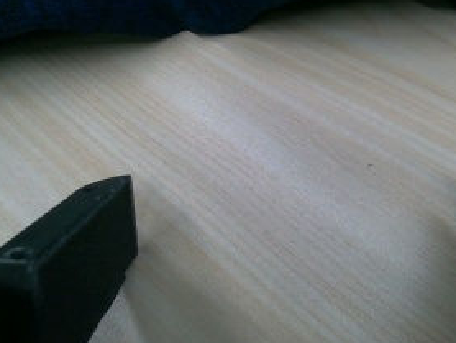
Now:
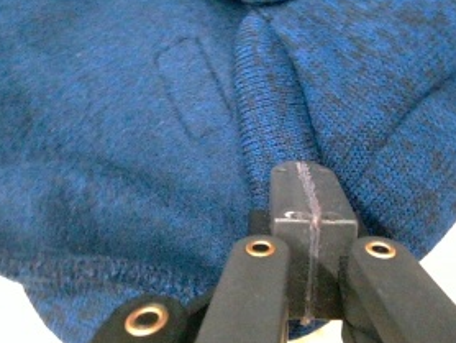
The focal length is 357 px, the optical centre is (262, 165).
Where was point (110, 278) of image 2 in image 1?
out of view
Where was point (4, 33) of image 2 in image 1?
out of view
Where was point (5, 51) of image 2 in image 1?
out of view
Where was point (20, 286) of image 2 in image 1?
out of view
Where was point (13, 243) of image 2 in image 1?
out of view
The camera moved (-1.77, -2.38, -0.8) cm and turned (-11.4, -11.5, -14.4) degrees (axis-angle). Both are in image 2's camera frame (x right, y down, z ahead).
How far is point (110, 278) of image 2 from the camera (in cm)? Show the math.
In image 1: out of view, so can't triangulate
Depth ≈ 10.1 cm
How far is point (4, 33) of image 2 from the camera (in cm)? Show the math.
In image 1: out of view, so can't triangulate
Depth ≈ 14.5 cm
